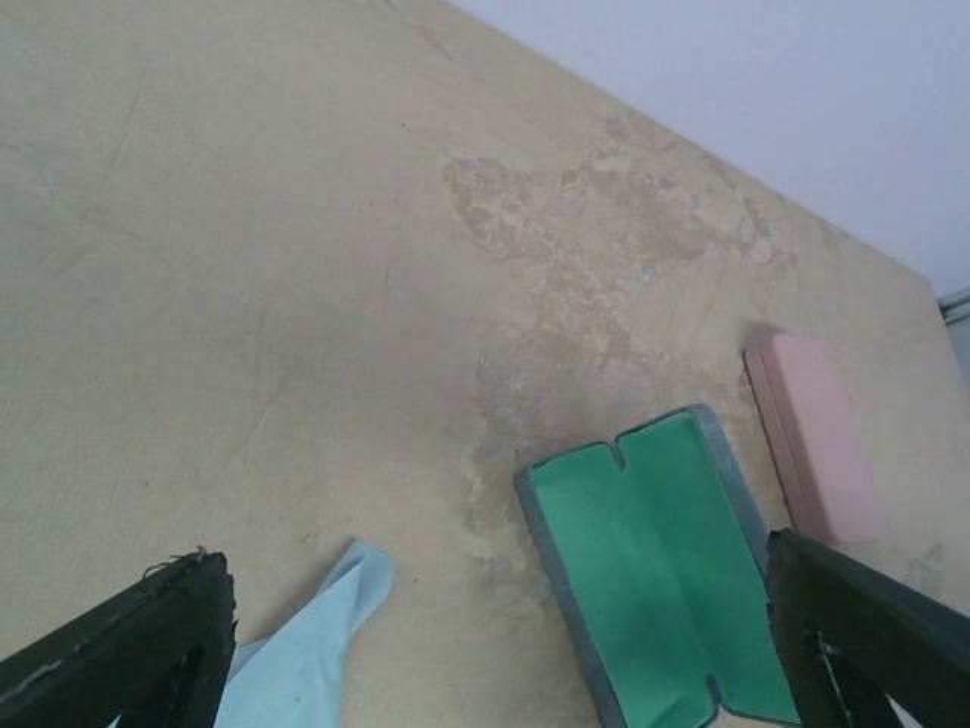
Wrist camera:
(1) Work out how far left or right the light blue cloth at x=284, y=675 is from the claw. A rough figure will do.
Solution: Left by 8 cm
(2) The pink case at x=799, y=393, left of the hand or right of it?
Solution: Right
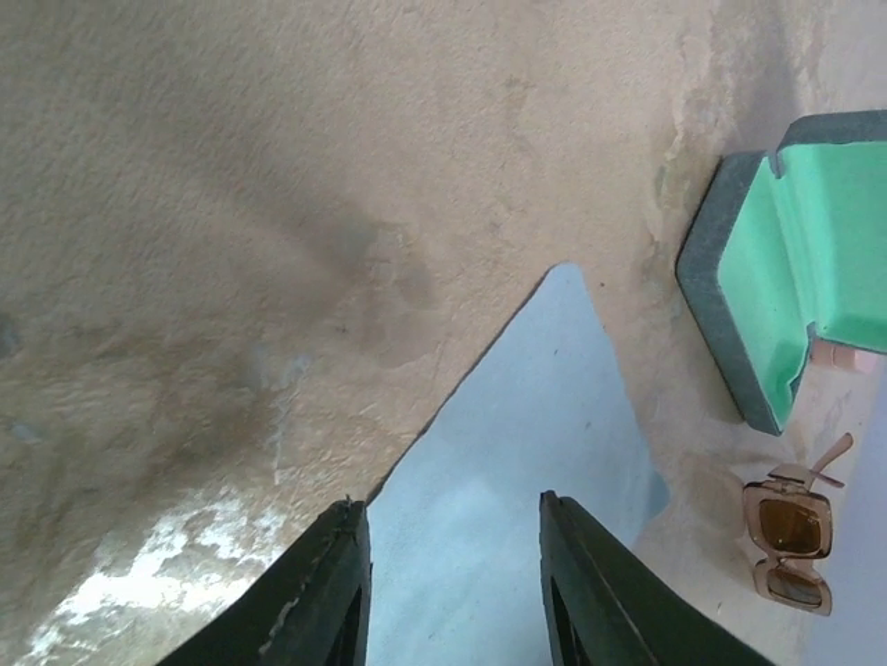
(3) Work out how far left or right the light blue cloth at x=541, y=416 is from the claw. A rough figure will do.
Solution: Right by 3 cm
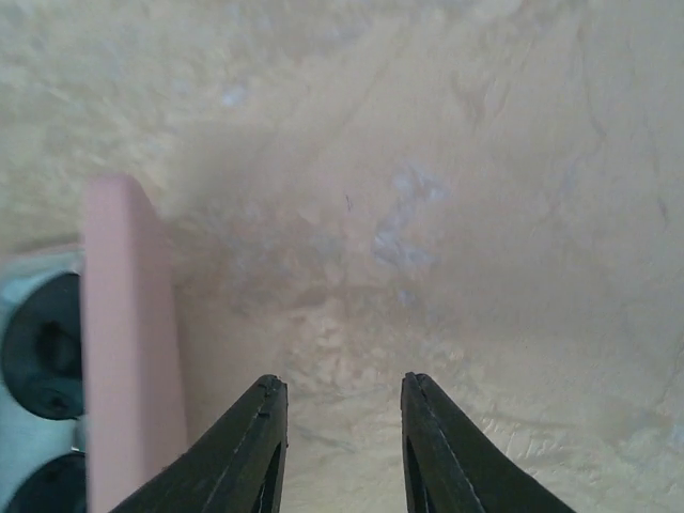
(4) Work out how far left or right the pink case at x=134, y=384 is from the claw. A rough figure will do.
Solution: Left by 6 cm
